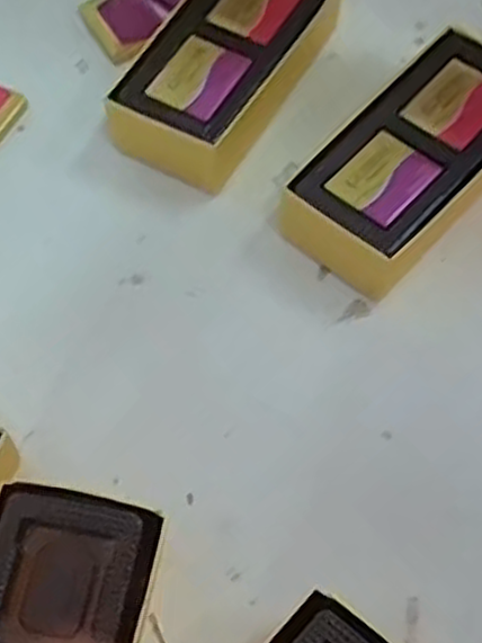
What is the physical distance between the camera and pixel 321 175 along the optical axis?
0.341 metres

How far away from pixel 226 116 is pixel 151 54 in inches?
1.88

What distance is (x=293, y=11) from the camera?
1.267 feet

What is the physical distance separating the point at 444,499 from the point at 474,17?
0.257 meters

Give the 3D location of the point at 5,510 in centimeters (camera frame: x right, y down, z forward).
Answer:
(-8.0, 6.4, 26.8)

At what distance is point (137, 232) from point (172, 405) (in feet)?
0.271

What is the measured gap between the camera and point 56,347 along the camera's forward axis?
0.336 m

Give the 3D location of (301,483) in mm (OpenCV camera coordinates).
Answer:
(23, 63, 309)

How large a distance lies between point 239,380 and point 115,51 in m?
0.184

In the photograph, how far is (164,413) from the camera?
323 millimetres

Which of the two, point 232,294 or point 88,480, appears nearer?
point 88,480

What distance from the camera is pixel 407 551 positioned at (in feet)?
0.972

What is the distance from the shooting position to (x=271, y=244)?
1.183 ft

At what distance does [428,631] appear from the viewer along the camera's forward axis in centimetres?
28.2

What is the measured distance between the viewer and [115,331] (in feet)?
1.113

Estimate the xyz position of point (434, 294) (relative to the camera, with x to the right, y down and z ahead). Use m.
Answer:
(0.080, -0.010, 0.347)

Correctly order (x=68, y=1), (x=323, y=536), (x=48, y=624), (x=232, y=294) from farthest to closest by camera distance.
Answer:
1. (x=68, y=1)
2. (x=232, y=294)
3. (x=323, y=536)
4. (x=48, y=624)

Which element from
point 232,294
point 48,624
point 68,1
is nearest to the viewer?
point 48,624

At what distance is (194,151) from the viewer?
35.3 cm

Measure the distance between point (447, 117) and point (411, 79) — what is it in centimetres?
2.5

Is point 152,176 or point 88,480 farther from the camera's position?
point 152,176

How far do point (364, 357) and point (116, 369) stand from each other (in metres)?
0.101
